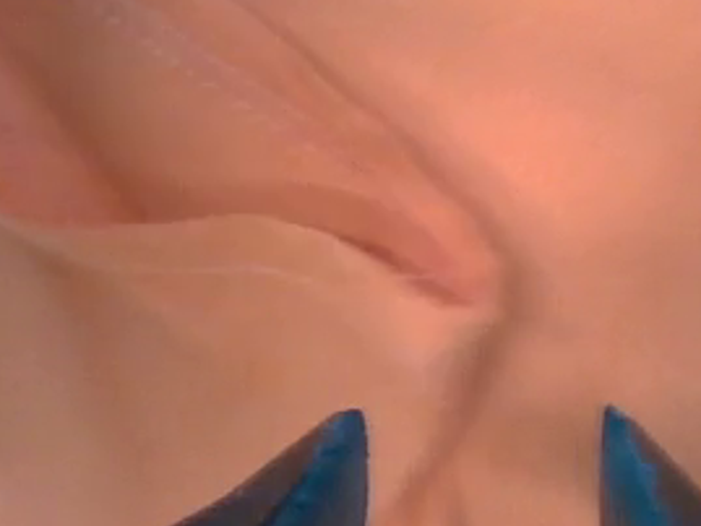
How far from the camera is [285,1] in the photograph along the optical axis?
21.1cm

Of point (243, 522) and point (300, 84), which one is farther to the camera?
point (300, 84)

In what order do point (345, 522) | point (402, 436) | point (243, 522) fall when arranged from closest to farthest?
point (243, 522) < point (345, 522) < point (402, 436)

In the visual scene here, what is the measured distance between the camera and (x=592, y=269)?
0.662 ft

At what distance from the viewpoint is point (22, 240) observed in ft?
0.76

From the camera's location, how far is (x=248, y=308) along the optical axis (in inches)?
8.69

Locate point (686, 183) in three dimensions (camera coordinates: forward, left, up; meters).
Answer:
(0.195, -0.066, 0.016)

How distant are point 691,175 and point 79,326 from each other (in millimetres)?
133

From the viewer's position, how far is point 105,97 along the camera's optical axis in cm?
22.3

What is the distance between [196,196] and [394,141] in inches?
1.70

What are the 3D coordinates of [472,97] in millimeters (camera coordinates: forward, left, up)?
(204, -25, 33)

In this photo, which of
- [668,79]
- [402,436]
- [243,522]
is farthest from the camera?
[402,436]

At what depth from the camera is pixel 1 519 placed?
241 millimetres

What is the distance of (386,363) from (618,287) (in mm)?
50

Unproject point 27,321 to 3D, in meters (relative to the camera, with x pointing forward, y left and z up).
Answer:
(0.234, 0.068, -0.013)

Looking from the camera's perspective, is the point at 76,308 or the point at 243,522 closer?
the point at 243,522

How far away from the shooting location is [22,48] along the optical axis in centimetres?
22.6

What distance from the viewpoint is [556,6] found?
7.80 inches

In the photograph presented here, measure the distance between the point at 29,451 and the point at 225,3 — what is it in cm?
10.7

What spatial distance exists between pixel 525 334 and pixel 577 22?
0.06 m

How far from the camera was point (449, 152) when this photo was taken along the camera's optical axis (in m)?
0.21

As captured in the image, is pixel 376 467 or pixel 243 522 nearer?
pixel 243 522

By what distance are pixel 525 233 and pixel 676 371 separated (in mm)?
41
